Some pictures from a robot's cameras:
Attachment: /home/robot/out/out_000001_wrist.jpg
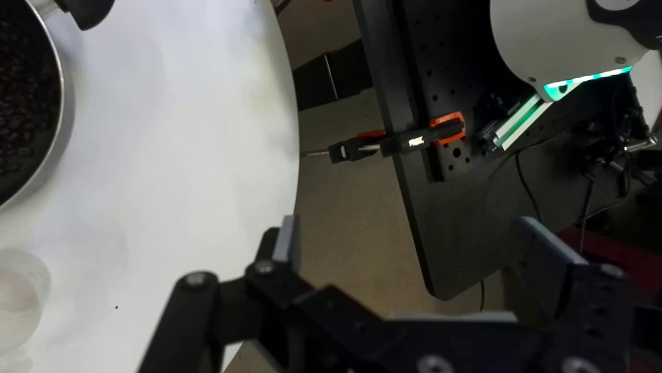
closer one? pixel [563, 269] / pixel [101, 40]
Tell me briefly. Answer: Closer: pixel [563, 269]
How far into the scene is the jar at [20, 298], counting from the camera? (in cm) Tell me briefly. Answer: Around 39.2 cm.
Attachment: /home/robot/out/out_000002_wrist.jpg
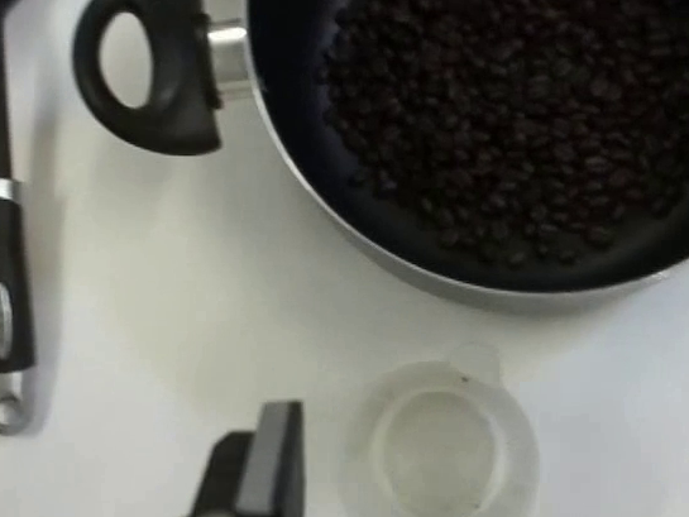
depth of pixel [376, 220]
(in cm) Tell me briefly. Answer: It's about 47.3 cm away.
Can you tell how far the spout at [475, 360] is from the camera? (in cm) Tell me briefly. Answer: Approximately 46.7 cm.
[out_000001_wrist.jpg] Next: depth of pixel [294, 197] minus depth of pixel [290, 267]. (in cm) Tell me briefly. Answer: 39.4 cm, approximately.
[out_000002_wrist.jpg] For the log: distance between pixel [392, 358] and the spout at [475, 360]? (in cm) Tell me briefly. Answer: Around 4.3 cm.
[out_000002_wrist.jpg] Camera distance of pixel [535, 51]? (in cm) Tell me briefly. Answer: Close to 48.1 cm.
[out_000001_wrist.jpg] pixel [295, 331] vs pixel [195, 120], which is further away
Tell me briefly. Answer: Pixel [195, 120] sits farther back.
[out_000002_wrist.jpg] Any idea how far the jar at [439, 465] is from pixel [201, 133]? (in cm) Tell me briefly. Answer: That's roughly 19.9 cm.
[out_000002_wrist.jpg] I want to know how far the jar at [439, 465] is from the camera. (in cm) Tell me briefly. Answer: Looks like 45.7 cm.
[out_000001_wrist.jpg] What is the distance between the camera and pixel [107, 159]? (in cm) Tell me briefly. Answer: It's 42.4 cm away.
